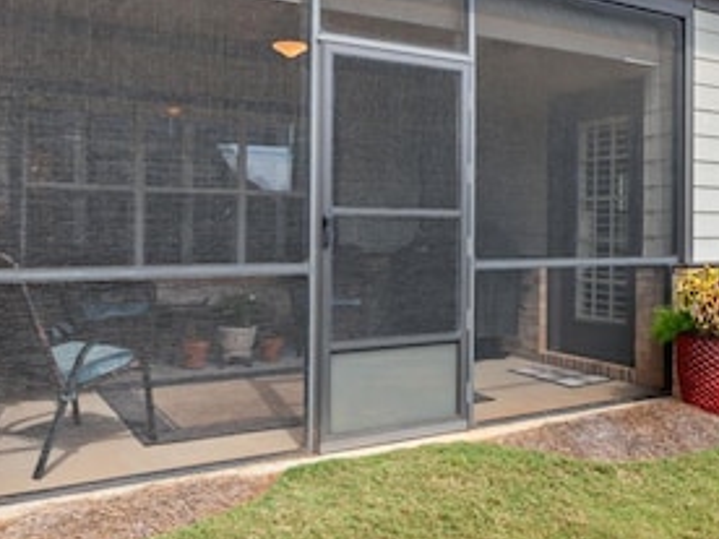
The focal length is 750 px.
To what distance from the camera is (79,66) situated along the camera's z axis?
3.22 m

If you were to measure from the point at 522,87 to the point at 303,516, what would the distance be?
9.12 ft

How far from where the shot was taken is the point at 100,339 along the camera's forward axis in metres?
3.32

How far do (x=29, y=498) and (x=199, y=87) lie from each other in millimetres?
1913

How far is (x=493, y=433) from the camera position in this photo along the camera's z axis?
426 centimetres

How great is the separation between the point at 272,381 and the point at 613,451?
190 centimetres

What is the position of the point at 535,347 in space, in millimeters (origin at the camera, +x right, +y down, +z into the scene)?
(1150, 504, 4802)

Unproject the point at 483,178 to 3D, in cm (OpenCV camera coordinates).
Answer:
(71, -52, 421)

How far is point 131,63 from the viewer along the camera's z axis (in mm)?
3307

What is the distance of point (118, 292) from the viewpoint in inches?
131

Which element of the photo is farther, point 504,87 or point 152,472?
point 504,87

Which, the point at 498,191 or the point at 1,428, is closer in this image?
the point at 1,428

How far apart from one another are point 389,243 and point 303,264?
0.50m

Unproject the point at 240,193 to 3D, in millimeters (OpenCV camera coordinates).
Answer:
(-542, -354, 3530)

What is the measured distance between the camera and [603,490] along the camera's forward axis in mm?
3481

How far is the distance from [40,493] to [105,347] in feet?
2.17

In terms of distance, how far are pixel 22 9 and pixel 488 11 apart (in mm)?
2425

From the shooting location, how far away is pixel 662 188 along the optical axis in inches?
195

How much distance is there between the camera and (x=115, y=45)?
329 centimetres

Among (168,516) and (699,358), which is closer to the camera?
(168,516)

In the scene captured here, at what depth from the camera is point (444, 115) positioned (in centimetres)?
407

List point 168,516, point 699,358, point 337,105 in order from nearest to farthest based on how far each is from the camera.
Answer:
point 168,516
point 337,105
point 699,358

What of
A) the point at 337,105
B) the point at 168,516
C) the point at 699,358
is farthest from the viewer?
the point at 699,358
